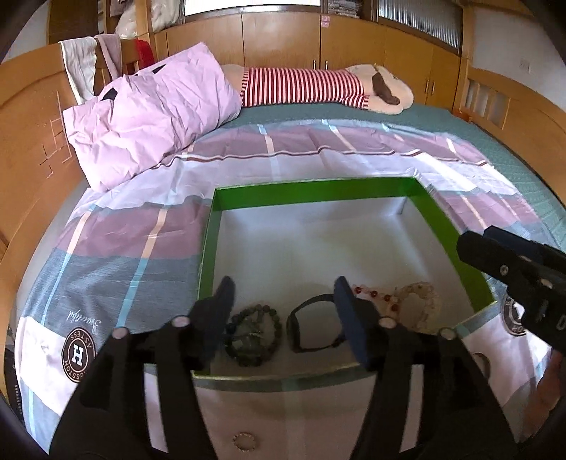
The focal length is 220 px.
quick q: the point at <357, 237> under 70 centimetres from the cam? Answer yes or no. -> Yes.
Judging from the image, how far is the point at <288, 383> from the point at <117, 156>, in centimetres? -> 54 centimetres.
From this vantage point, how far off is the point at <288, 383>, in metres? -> 0.16 metres.
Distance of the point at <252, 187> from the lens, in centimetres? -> 25 centimetres.
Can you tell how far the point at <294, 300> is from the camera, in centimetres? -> 22 centimetres.
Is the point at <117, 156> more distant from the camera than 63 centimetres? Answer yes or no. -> No.
